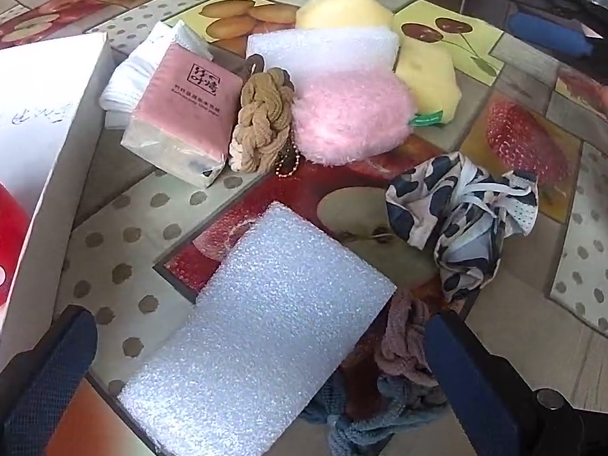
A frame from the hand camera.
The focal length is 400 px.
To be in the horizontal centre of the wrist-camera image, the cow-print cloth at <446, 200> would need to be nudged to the left.
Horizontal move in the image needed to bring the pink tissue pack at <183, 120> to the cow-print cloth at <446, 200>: right.
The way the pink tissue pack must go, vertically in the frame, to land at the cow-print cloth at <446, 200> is down.
